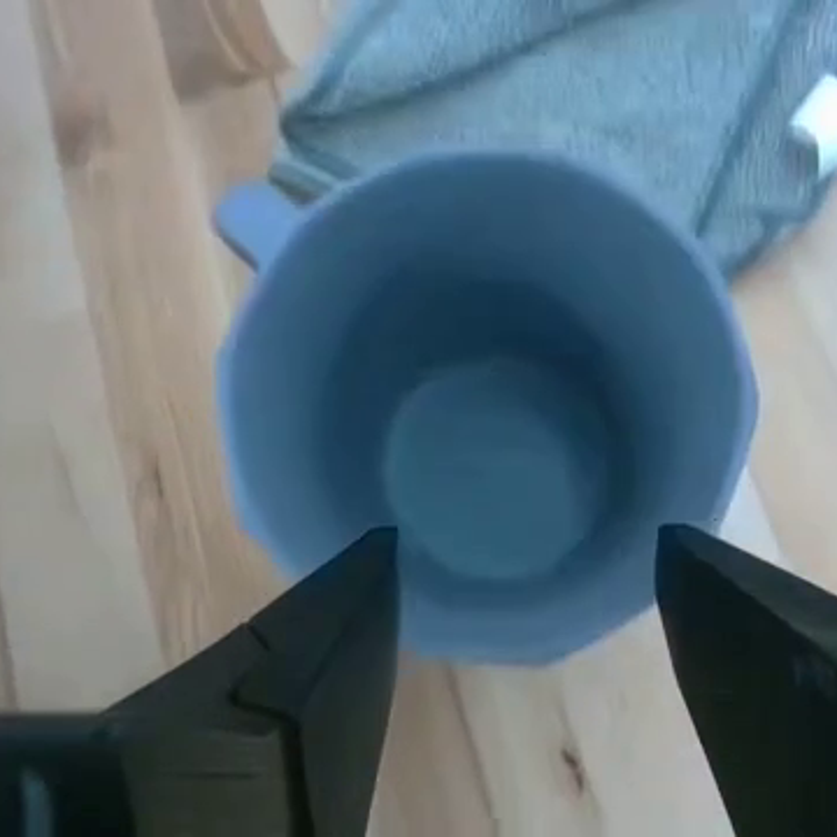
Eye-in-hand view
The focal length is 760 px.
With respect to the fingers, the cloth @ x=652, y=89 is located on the right.
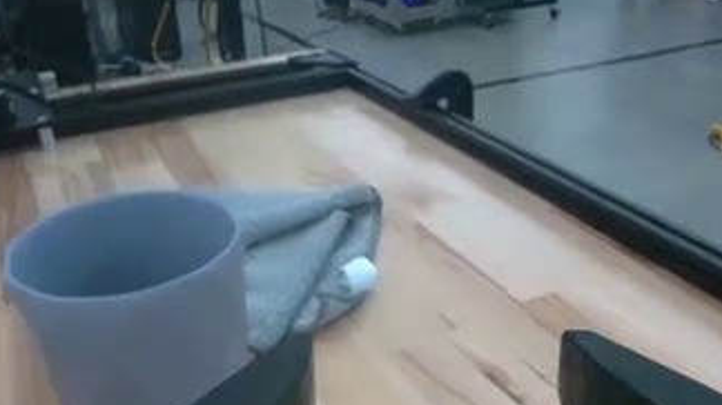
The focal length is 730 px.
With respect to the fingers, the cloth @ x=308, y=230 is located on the left.
